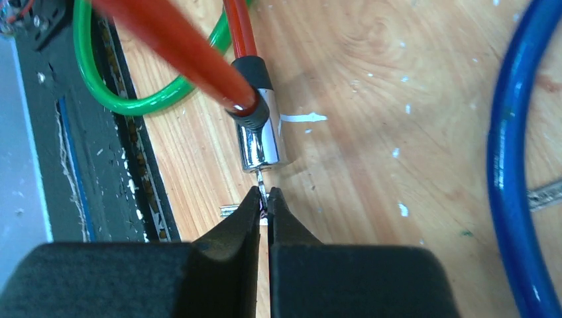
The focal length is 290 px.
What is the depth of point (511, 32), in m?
0.12
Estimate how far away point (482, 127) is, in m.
0.12
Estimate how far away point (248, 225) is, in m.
0.09
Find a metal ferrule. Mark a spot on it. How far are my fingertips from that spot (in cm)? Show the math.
Where the fingertips would meet: pixel (267, 195), depth ≈ 14.9 cm
Metal ferrule: pixel (260, 144), depth ≈ 13.8 cm
Forward = object depth − fingertip depth = 13.8 − 14.9 = -1.1 cm
Right of the fingertips ≈ -0.3 cm
Down from the fingertips ≈ -2.6 cm
Straight-line distance = √(forward² + right² + down²) = √((-1.1)² + (-0.3)² + (-2.6)²) = 2.8 cm
